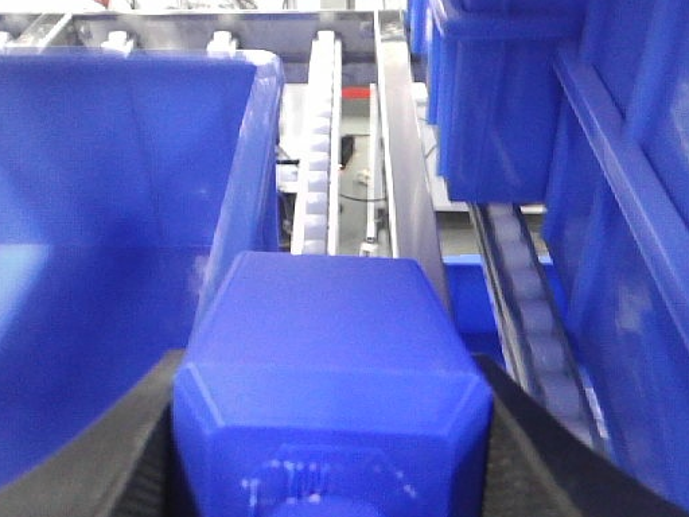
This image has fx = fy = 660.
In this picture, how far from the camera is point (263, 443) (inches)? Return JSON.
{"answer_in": 3.3}
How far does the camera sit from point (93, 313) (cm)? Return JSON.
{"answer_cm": 50.6}
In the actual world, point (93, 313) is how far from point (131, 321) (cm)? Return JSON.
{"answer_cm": 3.2}
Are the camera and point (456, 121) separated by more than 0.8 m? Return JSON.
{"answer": false}
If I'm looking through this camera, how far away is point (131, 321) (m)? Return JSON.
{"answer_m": 0.499}
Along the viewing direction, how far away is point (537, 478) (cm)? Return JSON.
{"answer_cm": 7.9}
